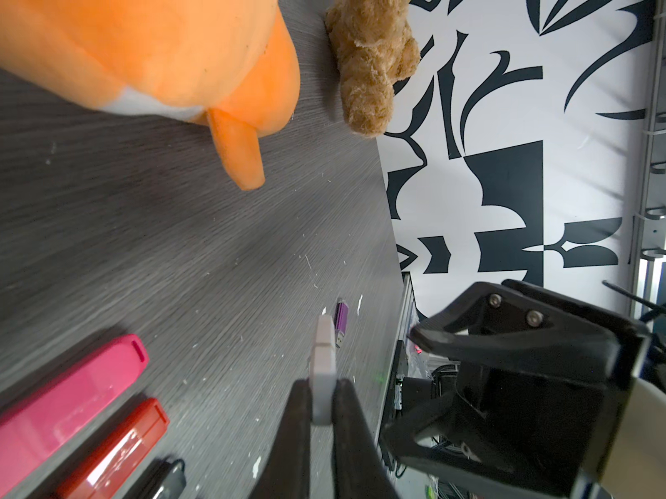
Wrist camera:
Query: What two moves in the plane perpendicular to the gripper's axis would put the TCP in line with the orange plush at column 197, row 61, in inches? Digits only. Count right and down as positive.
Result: (-1.4, -3.7)
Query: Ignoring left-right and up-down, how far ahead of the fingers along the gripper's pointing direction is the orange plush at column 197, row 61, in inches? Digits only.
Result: 1.3
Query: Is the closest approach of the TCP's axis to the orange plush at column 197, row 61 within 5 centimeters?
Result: no
